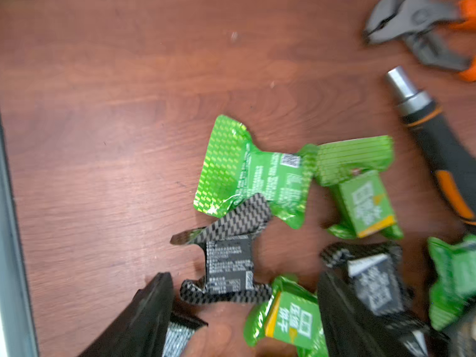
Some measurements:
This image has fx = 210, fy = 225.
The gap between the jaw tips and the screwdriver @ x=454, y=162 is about 175 mm.
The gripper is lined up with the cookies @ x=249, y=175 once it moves 1 mm to the left and 13 mm up.
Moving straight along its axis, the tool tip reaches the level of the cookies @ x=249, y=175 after 72 mm.
